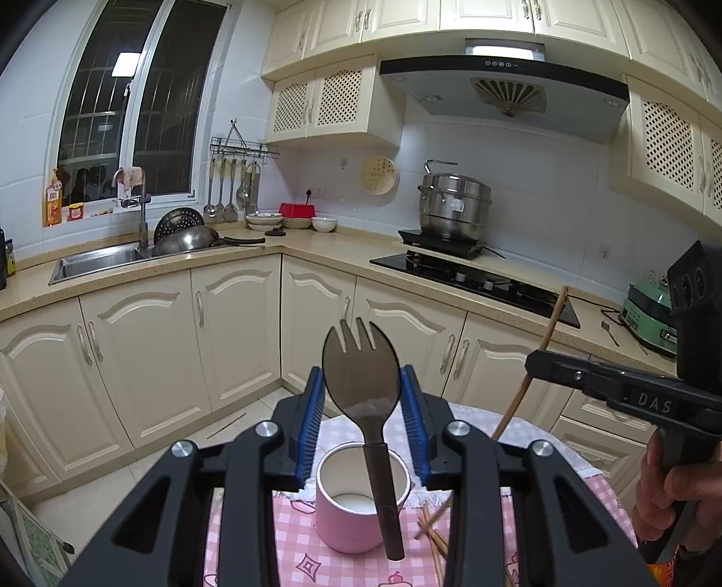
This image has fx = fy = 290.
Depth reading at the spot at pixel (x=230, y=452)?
65 millimeters
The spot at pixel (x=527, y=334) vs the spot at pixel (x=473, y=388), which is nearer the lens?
the spot at pixel (x=527, y=334)
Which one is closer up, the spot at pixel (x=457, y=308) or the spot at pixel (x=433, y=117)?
the spot at pixel (x=457, y=308)
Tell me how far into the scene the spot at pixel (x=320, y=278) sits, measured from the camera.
1102 millimeters
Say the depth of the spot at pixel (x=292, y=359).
1326 millimeters
